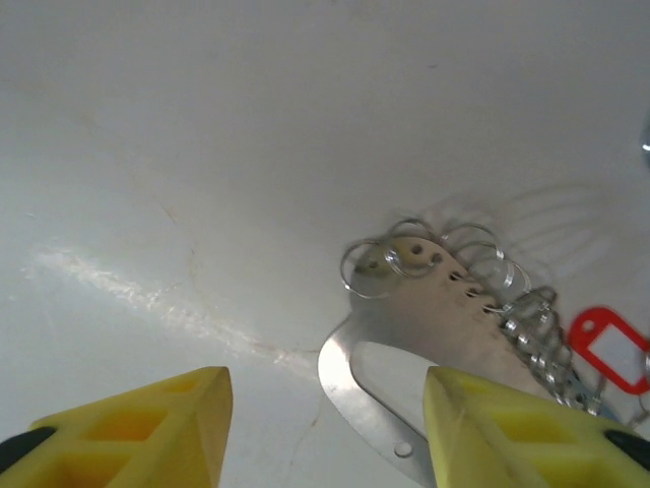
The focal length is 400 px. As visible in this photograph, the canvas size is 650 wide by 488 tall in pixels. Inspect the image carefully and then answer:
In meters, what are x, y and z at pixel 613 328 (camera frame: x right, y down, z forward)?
(0.121, 0.035, 0.164)

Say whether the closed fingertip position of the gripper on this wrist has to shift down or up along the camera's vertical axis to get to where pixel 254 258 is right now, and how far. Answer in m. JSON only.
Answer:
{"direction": "up", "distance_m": 0.028}

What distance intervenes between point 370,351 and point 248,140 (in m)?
0.096

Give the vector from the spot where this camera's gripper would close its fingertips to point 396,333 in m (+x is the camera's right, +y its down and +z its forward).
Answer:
(0.029, 0.003, 0.070)

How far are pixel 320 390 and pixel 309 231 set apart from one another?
0.227 feet

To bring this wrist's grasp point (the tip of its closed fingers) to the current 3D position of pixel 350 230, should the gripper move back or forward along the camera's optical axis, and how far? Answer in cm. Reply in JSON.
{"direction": "forward", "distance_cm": 5.9}

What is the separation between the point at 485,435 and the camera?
0.204ft

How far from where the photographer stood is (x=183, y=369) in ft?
0.545

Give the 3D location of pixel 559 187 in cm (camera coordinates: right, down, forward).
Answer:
(9.0, -2.1, 15.1)

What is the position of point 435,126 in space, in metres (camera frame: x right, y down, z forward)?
(0.041, -0.043, 0.145)

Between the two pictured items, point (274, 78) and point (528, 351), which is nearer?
point (274, 78)

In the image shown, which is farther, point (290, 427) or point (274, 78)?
point (290, 427)

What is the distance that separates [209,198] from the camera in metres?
0.150

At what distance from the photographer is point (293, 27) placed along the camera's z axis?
136mm

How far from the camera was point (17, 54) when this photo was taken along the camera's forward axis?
137 mm

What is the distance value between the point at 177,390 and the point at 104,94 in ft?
0.375

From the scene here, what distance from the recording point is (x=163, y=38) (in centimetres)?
13.6

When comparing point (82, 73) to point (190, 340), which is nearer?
point (82, 73)

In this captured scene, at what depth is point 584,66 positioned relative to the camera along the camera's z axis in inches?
5.54

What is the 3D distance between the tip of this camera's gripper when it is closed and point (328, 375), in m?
0.077

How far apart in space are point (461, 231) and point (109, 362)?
0.153 meters

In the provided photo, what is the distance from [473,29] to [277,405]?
16.4 cm

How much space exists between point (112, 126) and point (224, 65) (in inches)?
1.83

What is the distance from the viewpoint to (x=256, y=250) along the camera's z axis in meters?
0.155

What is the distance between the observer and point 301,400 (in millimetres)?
170
